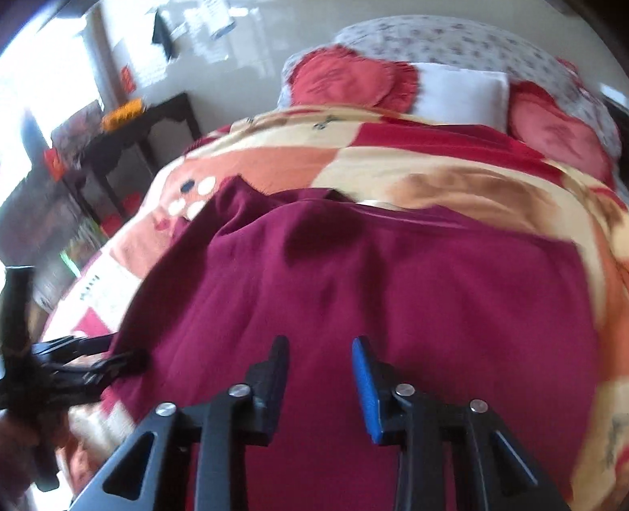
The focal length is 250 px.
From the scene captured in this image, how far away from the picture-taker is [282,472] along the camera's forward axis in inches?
3.74

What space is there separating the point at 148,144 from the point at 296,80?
1896mm

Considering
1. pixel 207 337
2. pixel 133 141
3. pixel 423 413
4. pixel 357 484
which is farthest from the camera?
pixel 133 141

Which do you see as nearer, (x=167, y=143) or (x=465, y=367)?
(x=465, y=367)

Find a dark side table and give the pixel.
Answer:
(111,146)

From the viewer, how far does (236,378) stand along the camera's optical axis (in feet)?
0.461

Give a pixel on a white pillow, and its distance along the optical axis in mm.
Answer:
[462,91], 473 mm

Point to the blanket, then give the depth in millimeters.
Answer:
[454, 163], 222 millimeters

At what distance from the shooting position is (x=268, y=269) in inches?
7.22

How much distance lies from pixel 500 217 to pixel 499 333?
0.097 m

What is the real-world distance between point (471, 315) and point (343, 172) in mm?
183

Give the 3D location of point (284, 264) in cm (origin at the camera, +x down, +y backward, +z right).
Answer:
(0.6, -17.9, -2.1)

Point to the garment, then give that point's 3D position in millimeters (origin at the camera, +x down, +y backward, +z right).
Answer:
[374,276], at (14, -162, 40)

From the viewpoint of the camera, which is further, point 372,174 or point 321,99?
point 321,99

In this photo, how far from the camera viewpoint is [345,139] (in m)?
0.308

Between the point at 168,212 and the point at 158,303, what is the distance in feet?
0.662

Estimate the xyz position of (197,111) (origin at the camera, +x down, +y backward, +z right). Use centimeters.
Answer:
(-104.6, -140.8, -81.6)

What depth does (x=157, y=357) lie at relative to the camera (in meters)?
0.167

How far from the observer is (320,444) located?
103mm

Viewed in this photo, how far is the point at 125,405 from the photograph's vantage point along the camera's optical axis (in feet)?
0.450

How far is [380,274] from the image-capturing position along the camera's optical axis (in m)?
0.163
